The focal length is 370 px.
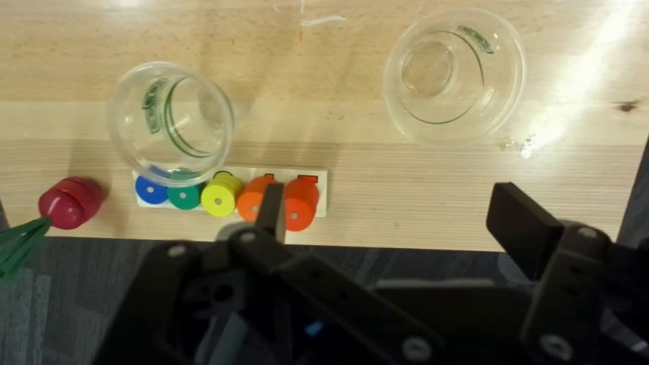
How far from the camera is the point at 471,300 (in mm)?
89

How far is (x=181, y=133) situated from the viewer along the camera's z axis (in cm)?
35.2

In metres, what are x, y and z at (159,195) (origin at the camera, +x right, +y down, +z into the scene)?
(-0.179, 0.013, 0.402)

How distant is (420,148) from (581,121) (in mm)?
152

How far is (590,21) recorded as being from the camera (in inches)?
12.79

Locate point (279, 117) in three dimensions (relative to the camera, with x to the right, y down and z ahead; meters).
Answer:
(-0.047, -0.068, 0.381)

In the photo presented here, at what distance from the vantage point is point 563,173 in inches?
14.72

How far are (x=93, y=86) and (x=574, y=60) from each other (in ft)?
1.546

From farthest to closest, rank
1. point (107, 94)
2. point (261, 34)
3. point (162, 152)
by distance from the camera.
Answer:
1. point (107, 94)
2. point (261, 34)
3. point (162, 152)

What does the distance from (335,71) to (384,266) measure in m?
1.126

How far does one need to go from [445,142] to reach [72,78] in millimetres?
391

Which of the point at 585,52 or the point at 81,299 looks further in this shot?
the point at 81,299

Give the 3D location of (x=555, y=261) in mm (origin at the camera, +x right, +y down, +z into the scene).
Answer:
(58, 20, 95)

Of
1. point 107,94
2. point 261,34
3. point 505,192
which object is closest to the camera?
point 505,192

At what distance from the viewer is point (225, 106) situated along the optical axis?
11.11 inches

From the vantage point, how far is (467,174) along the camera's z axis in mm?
383

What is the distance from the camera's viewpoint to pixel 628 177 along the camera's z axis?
369 mm

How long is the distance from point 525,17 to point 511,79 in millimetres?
71

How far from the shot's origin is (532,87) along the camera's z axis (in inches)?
13.70

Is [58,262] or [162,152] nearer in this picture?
[162,152]

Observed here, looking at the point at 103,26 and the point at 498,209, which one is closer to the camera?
the point at 498,209

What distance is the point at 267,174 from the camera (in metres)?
0.393

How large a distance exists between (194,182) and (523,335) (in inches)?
10.38
